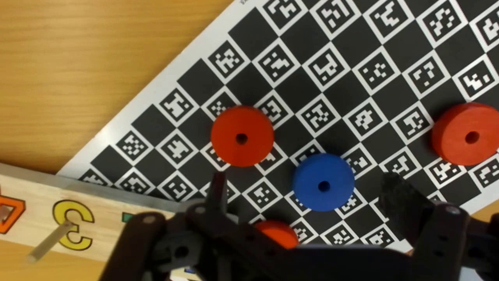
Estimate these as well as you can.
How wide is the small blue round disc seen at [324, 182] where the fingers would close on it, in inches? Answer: My estimate is 1.5 inches.
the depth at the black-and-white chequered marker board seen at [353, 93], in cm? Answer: 16.5 centimeters from the camera.
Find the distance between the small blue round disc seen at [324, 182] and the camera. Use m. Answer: Around 0.180 meters.
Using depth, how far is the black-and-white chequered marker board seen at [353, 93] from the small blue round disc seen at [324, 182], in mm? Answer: My estimate is 57 millimeters.
